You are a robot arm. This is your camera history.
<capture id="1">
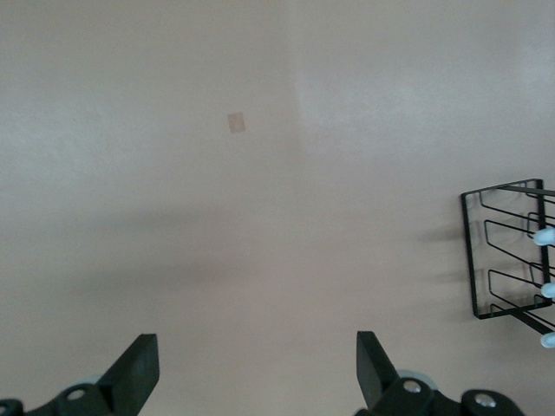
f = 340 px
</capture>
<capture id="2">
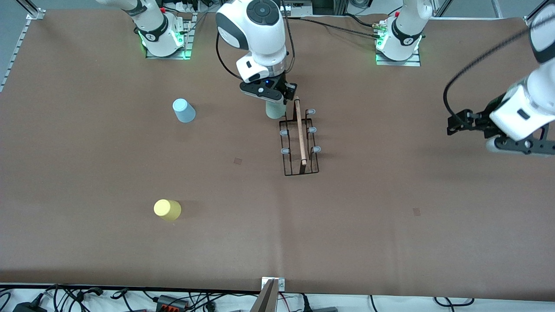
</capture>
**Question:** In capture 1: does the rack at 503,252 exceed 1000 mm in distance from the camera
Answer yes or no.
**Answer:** no

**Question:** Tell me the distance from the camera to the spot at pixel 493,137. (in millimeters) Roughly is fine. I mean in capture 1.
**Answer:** 539 mm

